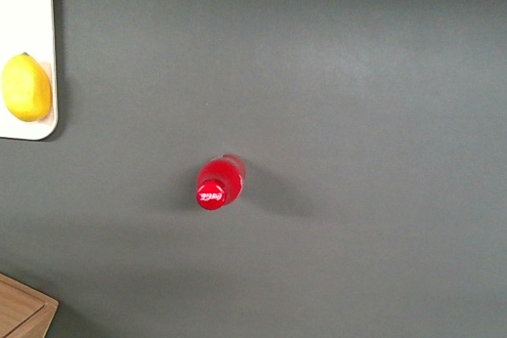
[request] In standard pixel coordinates, does the lemon have a smaller x-coordinate than the red bottle @ [216, 184]?
[reply] Yes.
[request] In top-left-origin pixel coordinates, is the y of the lemon minus the y of the red bottle @ [216, 184] positive or negative?
[reply] Negative.
[request] Turn the image upside down: which of the red bottle @ [216, 184] or the lemon would now appear higher?
[reply] The red bottle.
[request] To get the lemon out of the picture by the shortest sideways route, do I slide it right or left?
[reply] Left.
